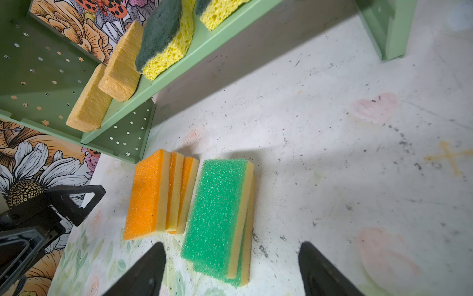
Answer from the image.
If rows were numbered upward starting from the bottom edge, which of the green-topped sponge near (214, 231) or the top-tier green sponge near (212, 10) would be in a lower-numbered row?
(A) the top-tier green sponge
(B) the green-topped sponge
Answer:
(B) the green-topped sponge
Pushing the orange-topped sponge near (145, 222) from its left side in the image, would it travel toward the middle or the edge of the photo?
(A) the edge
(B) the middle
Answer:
(B) the middle
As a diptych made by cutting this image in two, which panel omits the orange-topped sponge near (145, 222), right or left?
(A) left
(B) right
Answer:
(B) right
